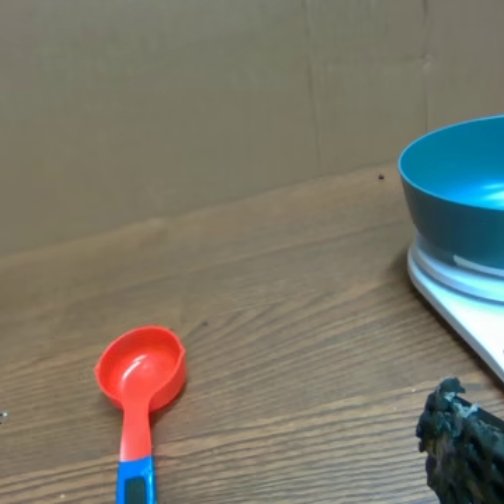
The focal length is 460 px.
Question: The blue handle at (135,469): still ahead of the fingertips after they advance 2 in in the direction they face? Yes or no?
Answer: yes

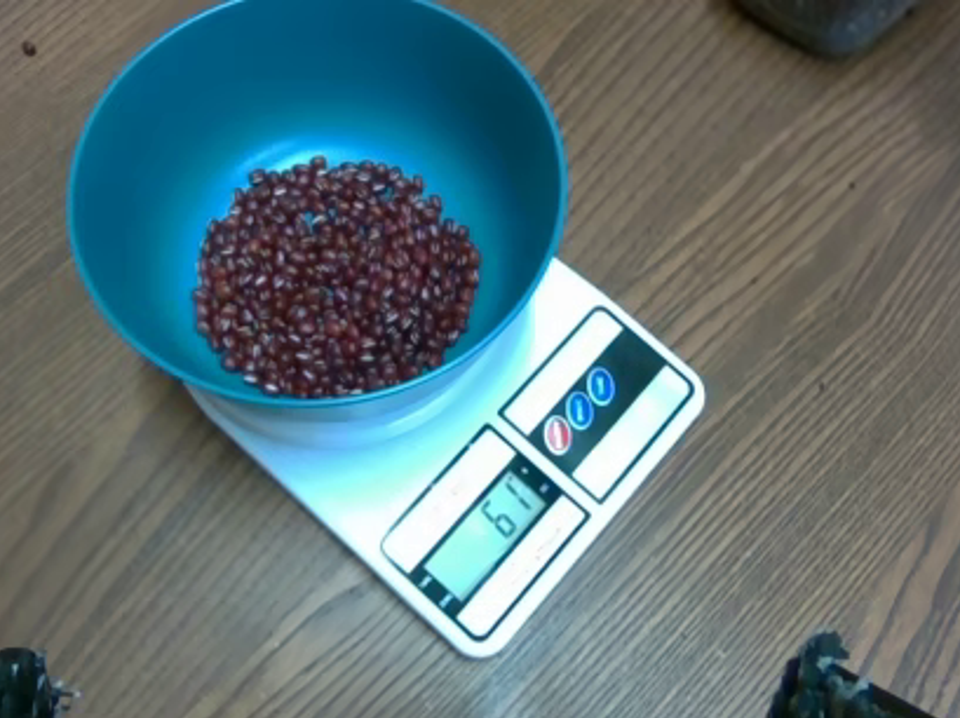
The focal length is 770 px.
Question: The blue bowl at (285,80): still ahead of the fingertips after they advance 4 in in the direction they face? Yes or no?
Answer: yes

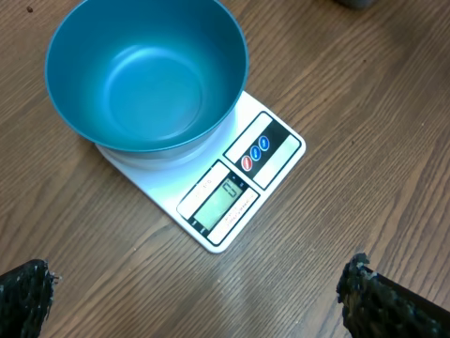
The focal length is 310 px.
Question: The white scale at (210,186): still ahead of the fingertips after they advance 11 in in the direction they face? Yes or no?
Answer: no

